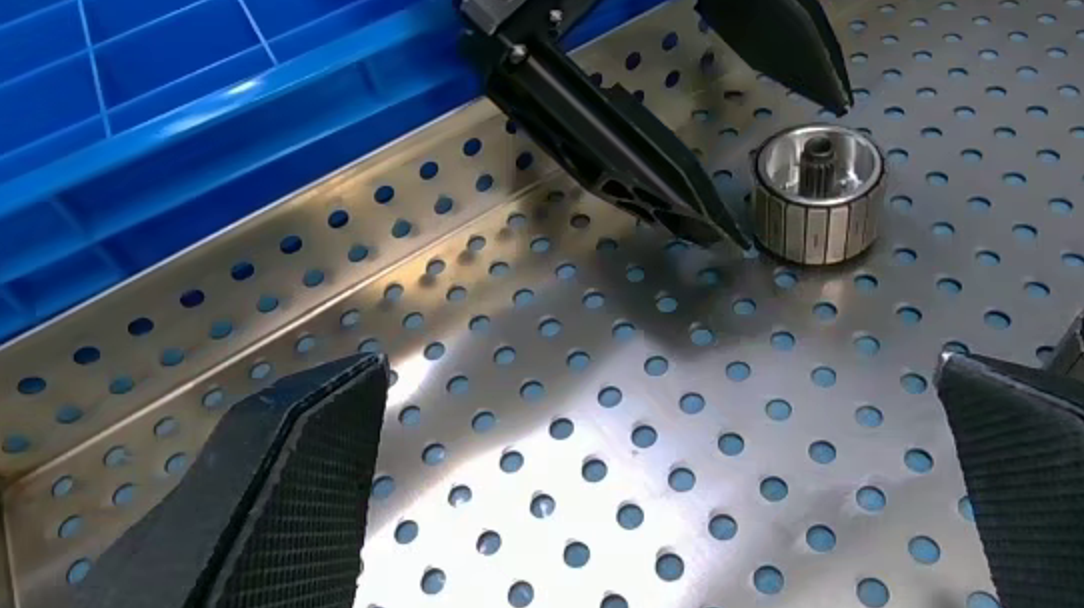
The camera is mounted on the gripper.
[request] width of the small shiny ribbed metal roller at pixel (817, 173)?
a. 21 millimeters
b. 33 millimeters
[reply] b
